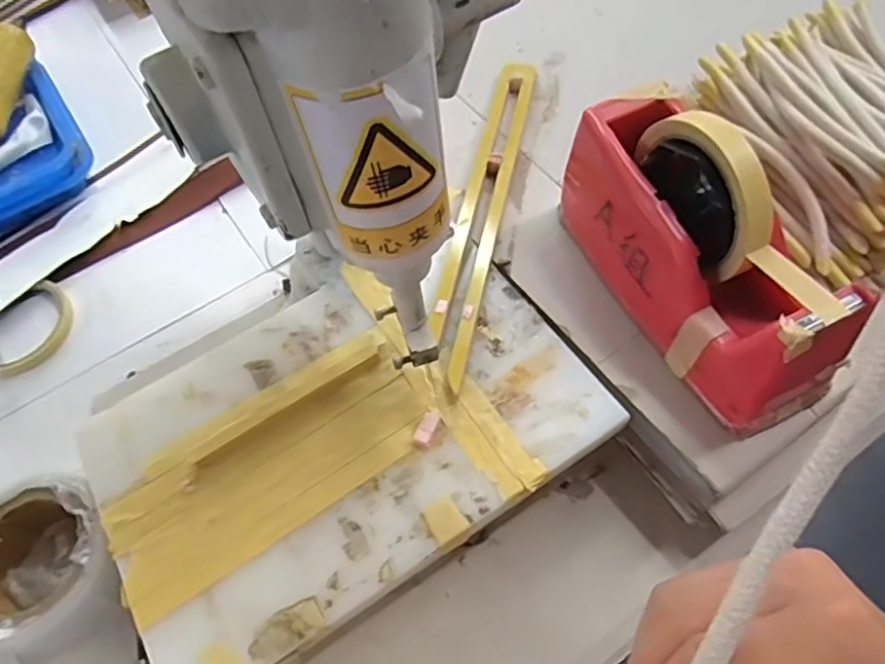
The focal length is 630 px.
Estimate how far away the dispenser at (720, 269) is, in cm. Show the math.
Edges: (590, 106), (827, 393)
Physical size ≈ 21.8 cm
Size in the image = √((827 - 590)² + (393 - 106)²) = 372 px
Distance from the camera = focal length × physical size / size in the image = 630 × 21.8 / 372 = 36.9 cm
